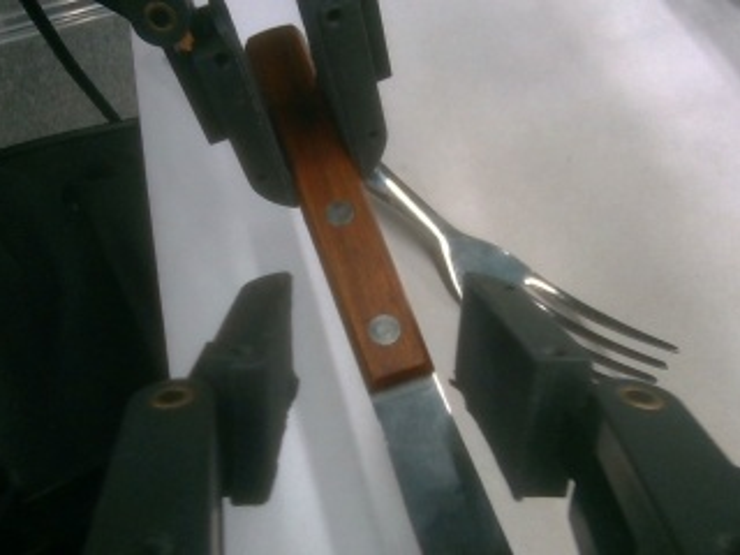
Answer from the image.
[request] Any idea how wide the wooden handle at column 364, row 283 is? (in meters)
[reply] 0.013 meters.
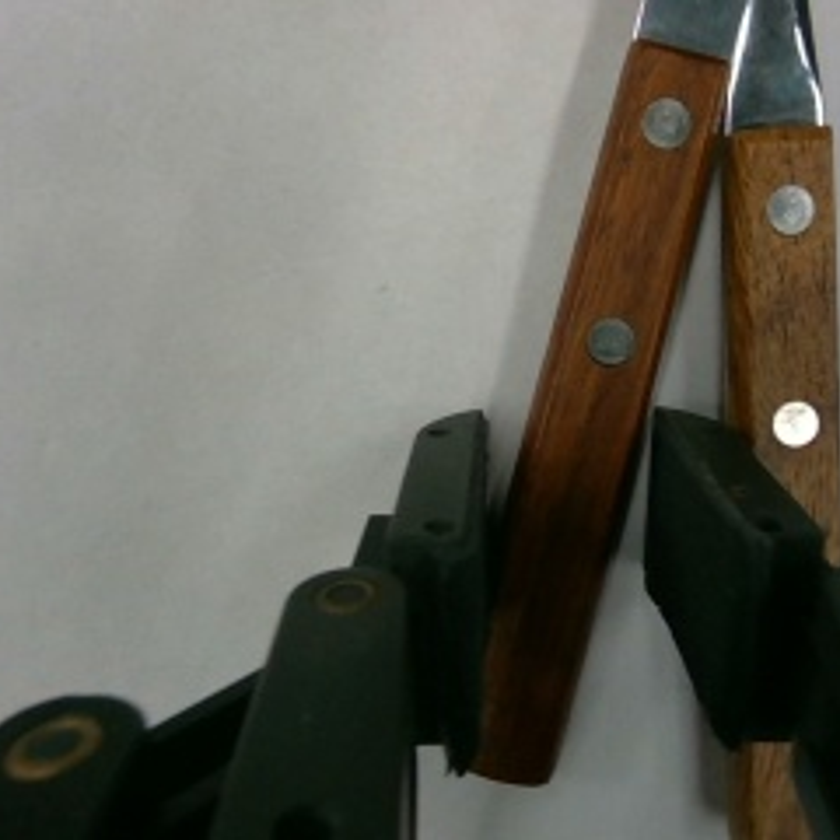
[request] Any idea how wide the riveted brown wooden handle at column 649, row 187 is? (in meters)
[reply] 0.015 meters.
